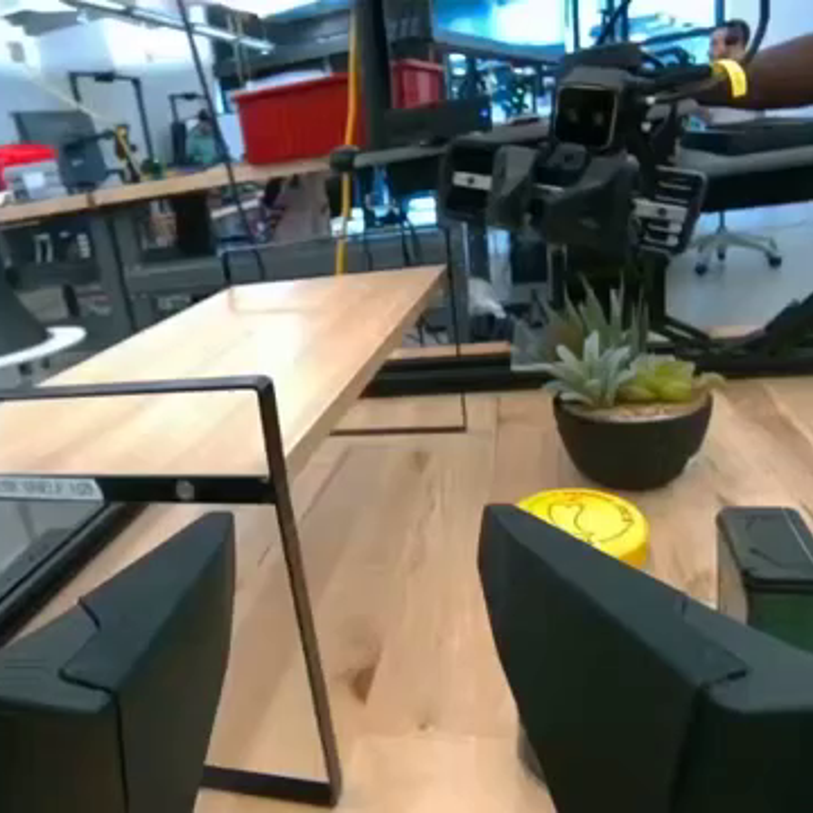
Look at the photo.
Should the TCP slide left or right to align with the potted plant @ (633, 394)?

right

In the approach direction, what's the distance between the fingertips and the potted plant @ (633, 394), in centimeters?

35.6 cm

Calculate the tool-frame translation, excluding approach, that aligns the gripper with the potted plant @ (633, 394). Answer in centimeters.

20.6 cm to the right and 9.4 cm down

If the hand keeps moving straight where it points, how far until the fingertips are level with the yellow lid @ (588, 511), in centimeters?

14.1 cm

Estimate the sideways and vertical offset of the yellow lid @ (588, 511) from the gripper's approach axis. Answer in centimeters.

9.4 cm to the right and 6.8 cm down

